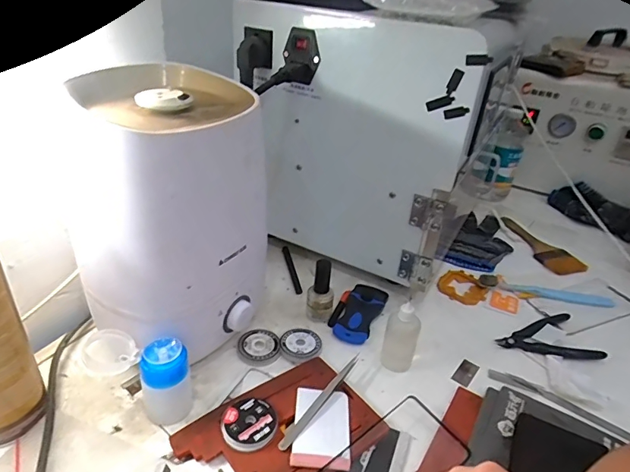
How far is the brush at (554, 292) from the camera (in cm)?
60.8
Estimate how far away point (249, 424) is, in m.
0.388
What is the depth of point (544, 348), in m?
0.512
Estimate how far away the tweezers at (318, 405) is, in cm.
42.5
